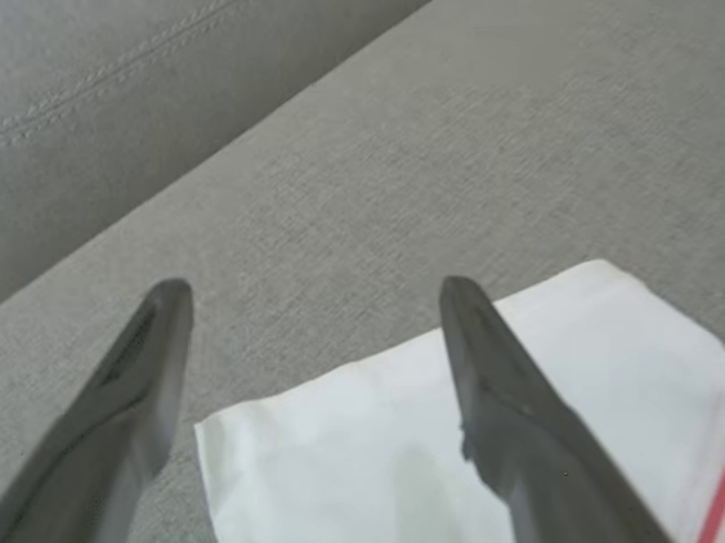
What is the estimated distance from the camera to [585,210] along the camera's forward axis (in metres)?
0.218

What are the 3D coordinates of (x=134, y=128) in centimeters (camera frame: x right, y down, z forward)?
(-12.0, -7.6, 32.0)

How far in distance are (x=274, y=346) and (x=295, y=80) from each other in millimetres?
217

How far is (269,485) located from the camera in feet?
0.562

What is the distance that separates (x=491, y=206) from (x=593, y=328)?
0.173 ft

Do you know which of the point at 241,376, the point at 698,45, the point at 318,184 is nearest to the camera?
the point at 241,376

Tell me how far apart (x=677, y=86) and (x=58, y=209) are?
0.290m

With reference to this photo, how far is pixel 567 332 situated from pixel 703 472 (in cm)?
5.0

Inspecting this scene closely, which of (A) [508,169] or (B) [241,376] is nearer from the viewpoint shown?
(B) [241,376]

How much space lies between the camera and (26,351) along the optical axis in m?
0.199

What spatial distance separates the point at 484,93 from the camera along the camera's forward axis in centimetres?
25.0

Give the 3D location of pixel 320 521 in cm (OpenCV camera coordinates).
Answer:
(-1.1, 6.6, 16.7)

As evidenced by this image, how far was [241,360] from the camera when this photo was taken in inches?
7.47

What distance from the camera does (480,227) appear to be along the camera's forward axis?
215mm

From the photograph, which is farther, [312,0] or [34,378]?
[312,0]

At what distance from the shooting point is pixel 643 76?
0.253m

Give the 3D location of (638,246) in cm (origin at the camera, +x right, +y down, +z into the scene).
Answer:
(9.0, -0.8, 21.2)

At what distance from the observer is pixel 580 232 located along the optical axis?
0.214m

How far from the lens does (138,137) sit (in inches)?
12.68

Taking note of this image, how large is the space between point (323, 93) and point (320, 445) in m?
0.149

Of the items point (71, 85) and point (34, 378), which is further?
point (71, 85)

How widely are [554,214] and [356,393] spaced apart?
93 millimetres

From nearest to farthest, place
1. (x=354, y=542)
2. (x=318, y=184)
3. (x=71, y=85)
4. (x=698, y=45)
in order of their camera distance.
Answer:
1. (x=354, y=542)
2. (x=318, y=184)
3. (x=698, y=45)
4. (x=71, y=85)
